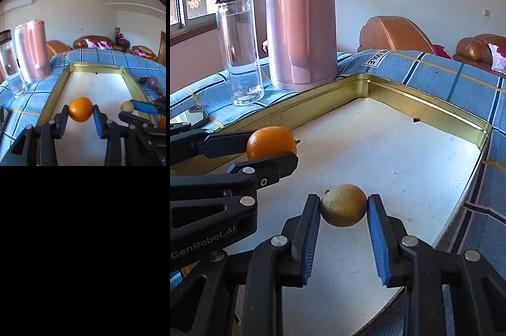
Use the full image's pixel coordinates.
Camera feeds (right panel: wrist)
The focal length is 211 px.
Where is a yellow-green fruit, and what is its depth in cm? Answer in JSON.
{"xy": [343, 210], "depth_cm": 10.9}
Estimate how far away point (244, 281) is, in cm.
6.2
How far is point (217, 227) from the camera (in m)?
0.070
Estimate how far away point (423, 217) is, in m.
0.158
